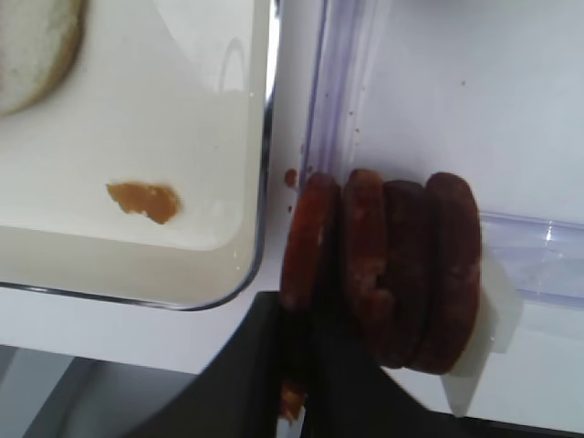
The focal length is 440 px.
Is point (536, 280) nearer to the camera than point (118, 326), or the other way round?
Point (536, 280) is in front.
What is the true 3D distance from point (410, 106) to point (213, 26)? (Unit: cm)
They're about 6.8 cm apart.
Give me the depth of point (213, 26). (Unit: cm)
13.9 cm.
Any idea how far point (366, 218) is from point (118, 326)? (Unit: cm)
Somewhere around 14.1 cm.
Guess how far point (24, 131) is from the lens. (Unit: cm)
I'd say 16.1 cm.
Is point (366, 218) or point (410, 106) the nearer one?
Point (366, 218), I think.
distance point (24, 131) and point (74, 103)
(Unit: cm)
Around 2.4 cm, point to point.
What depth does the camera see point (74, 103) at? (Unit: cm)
Maybe 15.4 cm.
